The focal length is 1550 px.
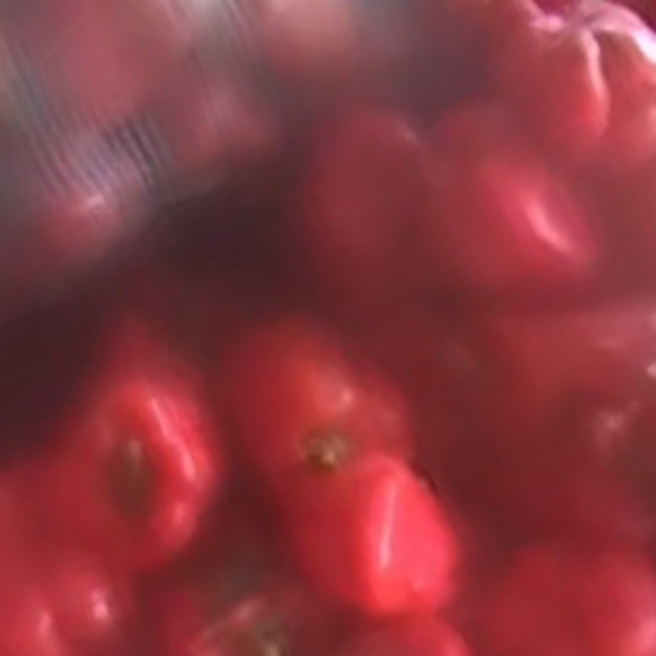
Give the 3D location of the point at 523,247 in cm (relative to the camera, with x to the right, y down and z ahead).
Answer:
(10.5, -4.4, 83.9)

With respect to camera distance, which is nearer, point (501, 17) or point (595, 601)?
point (595, 601)

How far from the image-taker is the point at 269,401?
821 mm

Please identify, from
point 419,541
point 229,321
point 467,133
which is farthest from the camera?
point 229,321

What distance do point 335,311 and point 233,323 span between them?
0.303 ft

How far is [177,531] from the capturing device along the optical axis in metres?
0.83

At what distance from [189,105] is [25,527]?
10.45 inches

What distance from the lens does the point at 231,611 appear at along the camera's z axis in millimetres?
813

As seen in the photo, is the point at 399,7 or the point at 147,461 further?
the point at 399,7

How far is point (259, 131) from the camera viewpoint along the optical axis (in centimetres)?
94.8

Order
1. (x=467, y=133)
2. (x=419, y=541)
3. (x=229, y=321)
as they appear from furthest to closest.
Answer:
(x=229, y=321)
(x=467, y=133)
(x=419, y=541)

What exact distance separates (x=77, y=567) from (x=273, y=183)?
0.26 meters

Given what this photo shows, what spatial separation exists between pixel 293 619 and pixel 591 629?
5.91 inches

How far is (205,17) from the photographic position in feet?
2.91

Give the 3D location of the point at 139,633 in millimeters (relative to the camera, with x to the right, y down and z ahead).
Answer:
(-100, 160, 826)

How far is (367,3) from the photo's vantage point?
0.97 metres

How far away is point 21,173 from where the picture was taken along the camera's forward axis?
90.9 centimetres

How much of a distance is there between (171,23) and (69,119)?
0.278ft

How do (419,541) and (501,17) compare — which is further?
(501,17)

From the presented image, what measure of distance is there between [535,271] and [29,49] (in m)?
0.32

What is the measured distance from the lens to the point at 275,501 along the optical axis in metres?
0.81

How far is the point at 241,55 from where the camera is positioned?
914mm

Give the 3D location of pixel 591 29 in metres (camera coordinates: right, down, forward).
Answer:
(0.136, -0.155, 0.802)
